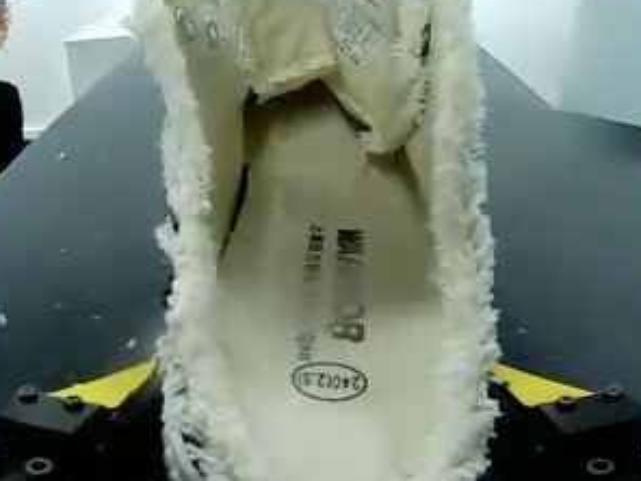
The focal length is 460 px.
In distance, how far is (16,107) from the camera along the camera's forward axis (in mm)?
1115

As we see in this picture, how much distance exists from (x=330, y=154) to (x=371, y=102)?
0.090 ft

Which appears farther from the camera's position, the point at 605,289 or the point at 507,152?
the point at 507,152

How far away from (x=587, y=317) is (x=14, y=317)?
21.5 centimetres

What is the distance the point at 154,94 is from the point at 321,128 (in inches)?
7.60

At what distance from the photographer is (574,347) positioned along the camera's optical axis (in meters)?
0.144

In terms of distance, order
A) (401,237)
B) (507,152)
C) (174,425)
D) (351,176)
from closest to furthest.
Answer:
1. (174,425)
2. (401,237)
3. (351,176)
4. (507,152)

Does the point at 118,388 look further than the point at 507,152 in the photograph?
No

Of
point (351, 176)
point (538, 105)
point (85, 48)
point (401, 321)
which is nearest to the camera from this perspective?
point (401, 321)

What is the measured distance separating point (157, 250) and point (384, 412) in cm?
11.5

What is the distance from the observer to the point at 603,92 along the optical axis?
33.0 cm

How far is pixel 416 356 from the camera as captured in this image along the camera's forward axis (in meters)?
0.109

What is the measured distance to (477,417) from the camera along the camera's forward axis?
0.072m

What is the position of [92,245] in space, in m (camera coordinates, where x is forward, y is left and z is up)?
(0.170, 0.093, -0.003)

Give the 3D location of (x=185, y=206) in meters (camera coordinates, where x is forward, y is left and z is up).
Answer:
(0.094, 0.029, 0.007)

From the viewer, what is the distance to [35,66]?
1.481 metres

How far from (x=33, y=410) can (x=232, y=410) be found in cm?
3.8

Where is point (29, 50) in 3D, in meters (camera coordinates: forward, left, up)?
(1.438, 1.177, 0.739)

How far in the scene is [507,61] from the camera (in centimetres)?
44.2

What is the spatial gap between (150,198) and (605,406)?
0.192 m

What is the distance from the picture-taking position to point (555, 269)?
0.584 feet

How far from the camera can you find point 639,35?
29.3 centimetres
